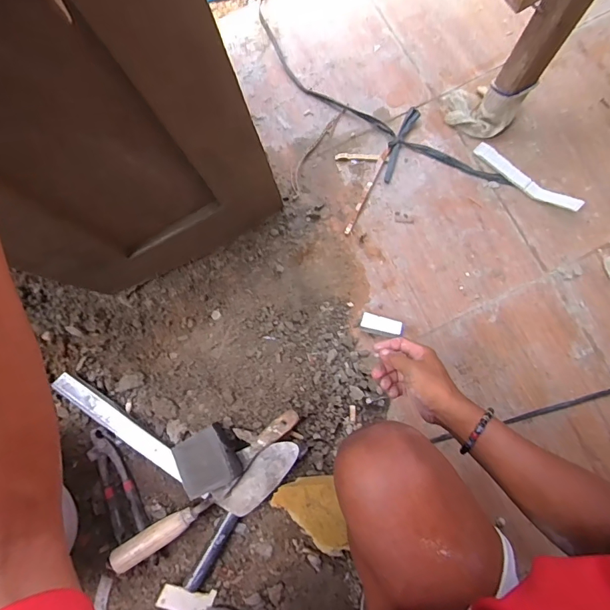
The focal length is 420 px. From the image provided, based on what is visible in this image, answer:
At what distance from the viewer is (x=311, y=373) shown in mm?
684

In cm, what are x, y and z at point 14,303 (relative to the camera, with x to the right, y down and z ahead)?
(-16.5, -0.1, 24.0)

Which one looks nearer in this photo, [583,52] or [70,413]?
[70,413]

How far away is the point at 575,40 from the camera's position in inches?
31.08

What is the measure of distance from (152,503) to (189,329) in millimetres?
280

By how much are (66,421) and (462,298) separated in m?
0.686

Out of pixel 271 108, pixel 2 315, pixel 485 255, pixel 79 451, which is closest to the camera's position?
pixel 2 315

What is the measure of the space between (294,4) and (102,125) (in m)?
0.650

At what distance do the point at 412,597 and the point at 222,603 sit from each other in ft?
1.255

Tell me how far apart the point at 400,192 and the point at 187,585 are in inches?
28.82

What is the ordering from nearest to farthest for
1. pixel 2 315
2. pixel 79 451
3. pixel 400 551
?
1. pixel 2 315
2. pixel 400 551
3. pixel 79 451

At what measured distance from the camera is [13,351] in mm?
230

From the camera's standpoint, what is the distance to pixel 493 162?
0.764 meters

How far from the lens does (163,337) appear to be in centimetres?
74.2

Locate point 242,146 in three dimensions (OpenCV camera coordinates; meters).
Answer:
(-0.082, -0.209, 0.556)

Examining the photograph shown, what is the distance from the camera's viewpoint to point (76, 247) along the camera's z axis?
22.88 inches

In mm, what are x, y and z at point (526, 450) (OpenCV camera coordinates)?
(246, 161, 467)

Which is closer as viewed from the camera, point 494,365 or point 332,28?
point 494,365

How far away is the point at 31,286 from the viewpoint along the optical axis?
2.444 feet

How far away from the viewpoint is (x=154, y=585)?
63.7 centimetres

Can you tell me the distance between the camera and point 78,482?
66.3cm

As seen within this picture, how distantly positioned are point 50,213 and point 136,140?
139 mm

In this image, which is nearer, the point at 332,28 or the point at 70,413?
the point at 70,413
